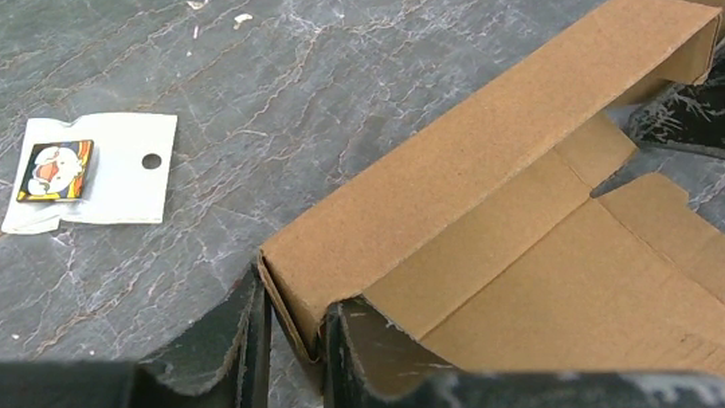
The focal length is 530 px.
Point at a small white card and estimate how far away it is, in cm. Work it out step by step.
Pixel: (130, 159)
Endpoints: (16, 177), (169, 166)
Apparent size = sqrt((169 - 16)**2 + (177 - 166)**2) = 153 px
Real size ~ 6.2 cm
Depth = focal length * real size / apparent size = 530 * 6.2 / 153 = 21.5 cm
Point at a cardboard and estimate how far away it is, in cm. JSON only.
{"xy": [474, 235], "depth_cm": 19.6}
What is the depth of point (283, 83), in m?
0.233
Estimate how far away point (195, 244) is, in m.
0.201
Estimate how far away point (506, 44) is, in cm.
24.1
